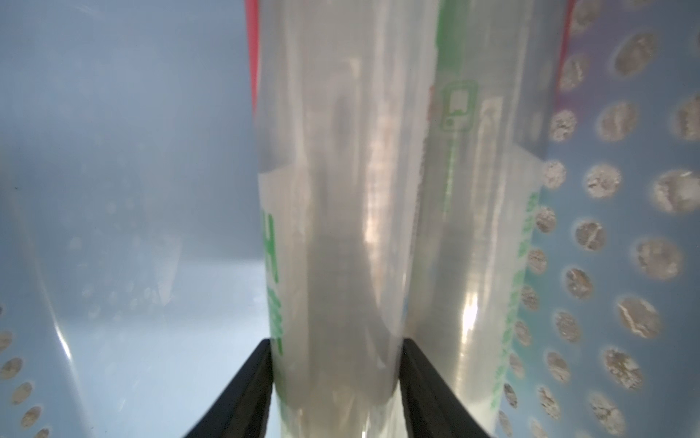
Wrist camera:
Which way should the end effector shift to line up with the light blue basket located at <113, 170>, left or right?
Left.
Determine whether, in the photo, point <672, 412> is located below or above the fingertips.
Below.
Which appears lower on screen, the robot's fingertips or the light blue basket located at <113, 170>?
The robot's fingertips.
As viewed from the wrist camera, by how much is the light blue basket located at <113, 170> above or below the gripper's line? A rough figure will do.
5 cm up.
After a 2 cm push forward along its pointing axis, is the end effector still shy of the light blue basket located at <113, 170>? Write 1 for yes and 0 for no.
1
